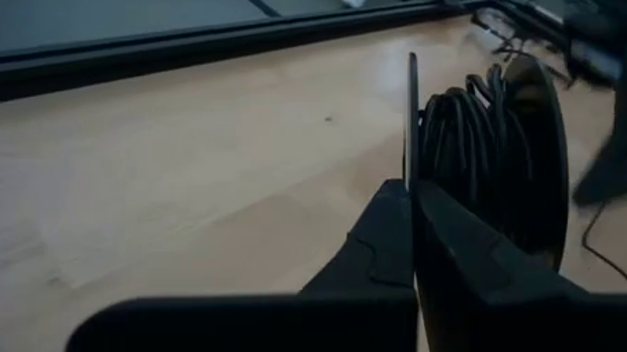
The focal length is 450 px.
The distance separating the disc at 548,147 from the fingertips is 46 millimetres.
